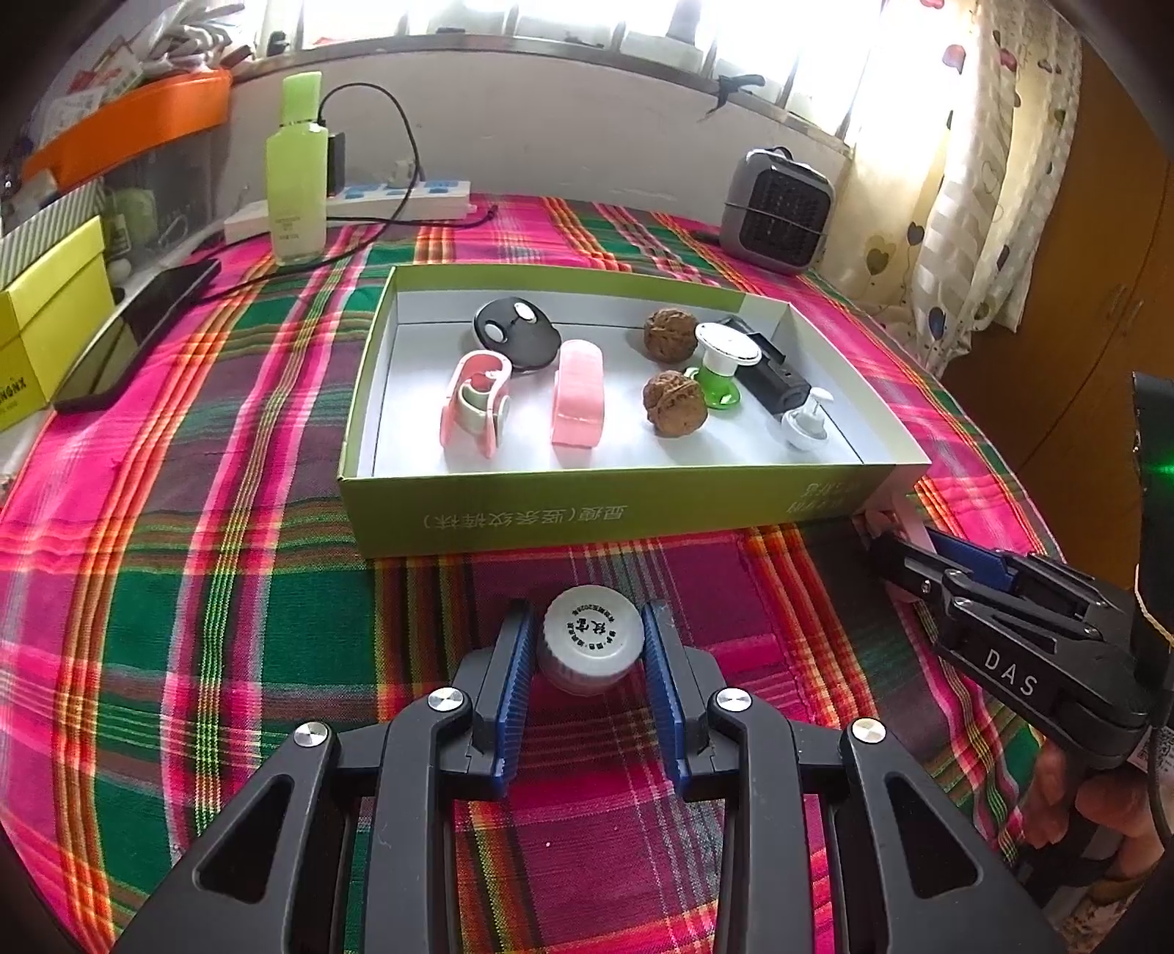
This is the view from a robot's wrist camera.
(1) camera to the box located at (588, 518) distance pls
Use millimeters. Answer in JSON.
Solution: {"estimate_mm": 135}
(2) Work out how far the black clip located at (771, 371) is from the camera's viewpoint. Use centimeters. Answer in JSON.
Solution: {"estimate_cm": 21.7}
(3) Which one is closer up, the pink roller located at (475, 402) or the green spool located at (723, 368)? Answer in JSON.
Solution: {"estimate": "pink roller"}
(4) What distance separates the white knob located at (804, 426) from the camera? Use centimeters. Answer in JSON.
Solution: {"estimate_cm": 19.6}
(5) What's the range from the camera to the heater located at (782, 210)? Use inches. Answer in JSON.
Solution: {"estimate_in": 14.5}
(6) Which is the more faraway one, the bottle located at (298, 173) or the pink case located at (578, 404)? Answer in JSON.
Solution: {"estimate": "bottle"}
